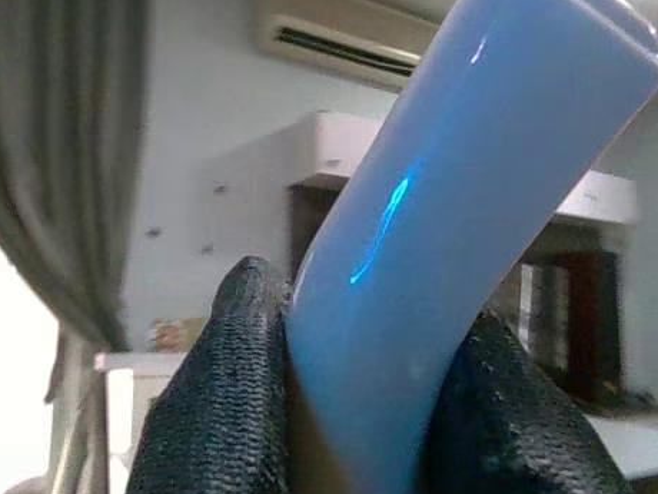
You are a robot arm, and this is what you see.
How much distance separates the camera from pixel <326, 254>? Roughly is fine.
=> Approx. 7 centimetres
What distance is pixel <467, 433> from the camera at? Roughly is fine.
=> Approx. 6 centimetres
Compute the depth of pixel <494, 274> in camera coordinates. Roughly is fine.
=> Approx. 7 centimetres
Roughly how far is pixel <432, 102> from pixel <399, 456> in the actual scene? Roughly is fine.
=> Approx. 4 centimetres
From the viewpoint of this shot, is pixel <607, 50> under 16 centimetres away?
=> Yep
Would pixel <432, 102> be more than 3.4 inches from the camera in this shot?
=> Nope
